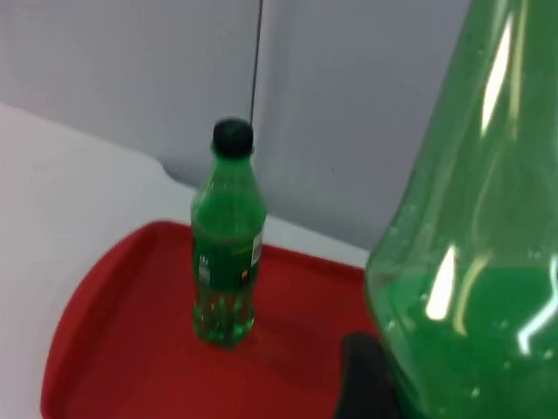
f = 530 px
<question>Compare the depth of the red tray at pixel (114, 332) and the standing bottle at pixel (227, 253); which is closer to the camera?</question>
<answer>the standing bottle</answer>
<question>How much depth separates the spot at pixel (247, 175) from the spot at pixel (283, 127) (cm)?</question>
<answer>21.0 cm</answer>
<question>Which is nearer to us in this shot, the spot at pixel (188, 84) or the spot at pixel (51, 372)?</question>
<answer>the spot at pixel (51, 372)</answer>
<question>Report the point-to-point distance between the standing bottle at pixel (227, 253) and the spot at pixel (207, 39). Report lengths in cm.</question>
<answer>27.4 cm</answer>
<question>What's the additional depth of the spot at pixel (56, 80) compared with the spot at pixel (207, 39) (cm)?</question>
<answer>12.2 cm</answer>
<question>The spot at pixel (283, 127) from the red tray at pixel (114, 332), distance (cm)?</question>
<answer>29.2 cm</answer>
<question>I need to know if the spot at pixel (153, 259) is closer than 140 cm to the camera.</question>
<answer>yes</answer>
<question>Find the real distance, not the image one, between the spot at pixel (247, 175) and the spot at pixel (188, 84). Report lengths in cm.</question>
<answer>27.0 cm</answer>
